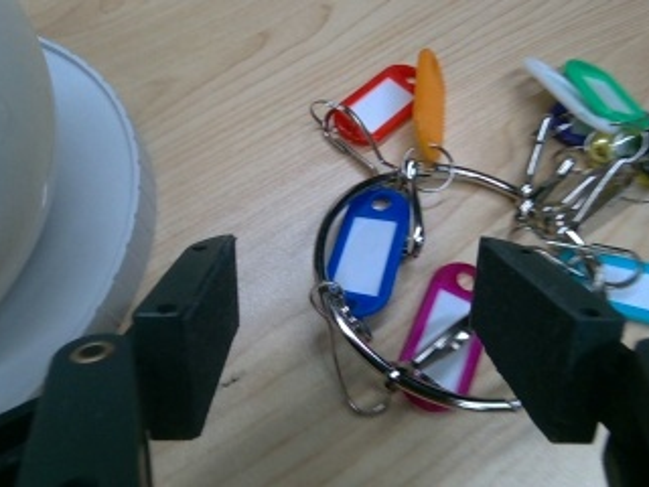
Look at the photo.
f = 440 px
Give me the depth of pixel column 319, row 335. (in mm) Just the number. 133
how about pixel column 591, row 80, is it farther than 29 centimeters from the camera No
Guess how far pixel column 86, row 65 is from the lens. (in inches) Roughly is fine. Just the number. 6
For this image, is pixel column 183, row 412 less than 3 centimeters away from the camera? No
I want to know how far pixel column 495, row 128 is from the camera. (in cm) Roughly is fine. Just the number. 17
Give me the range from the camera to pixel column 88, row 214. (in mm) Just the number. 132
